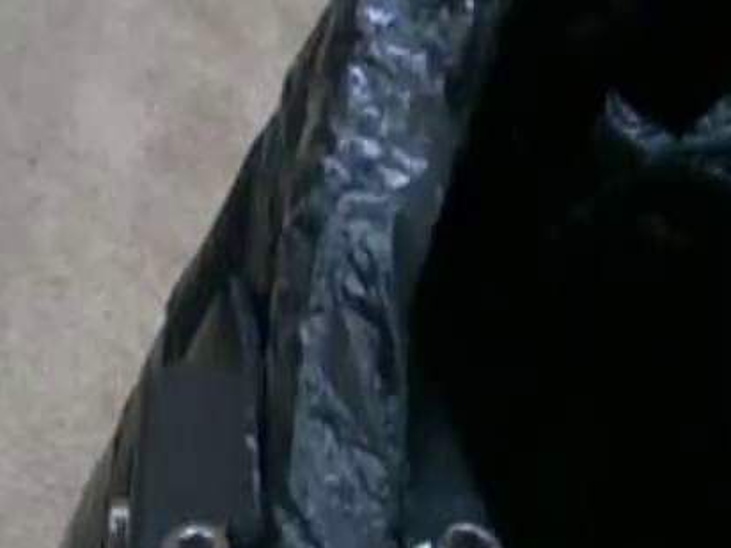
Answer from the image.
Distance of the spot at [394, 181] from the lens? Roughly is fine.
About 11 centimeters.

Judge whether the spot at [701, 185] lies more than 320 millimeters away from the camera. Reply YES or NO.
NO

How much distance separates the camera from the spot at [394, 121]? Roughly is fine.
Approximately 12 centimeters.

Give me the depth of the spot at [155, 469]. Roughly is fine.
Roughly 10 centimeters from the viewpoint.

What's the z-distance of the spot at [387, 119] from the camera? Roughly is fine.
I'd estimate 12 centimeters.

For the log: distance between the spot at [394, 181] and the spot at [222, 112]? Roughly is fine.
About 65 centimeters, straight-line.

